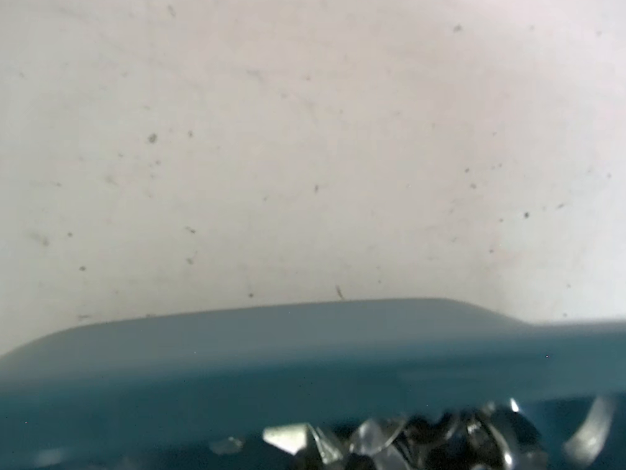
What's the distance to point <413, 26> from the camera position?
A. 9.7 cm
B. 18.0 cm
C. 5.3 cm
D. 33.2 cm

A.

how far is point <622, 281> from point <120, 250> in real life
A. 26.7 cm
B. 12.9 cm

B.

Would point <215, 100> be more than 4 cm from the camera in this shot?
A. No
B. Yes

B.

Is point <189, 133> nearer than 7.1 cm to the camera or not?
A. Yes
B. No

B.

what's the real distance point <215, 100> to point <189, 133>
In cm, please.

0.9 cm.

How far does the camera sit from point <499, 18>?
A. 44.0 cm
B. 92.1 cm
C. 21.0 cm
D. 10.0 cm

D.

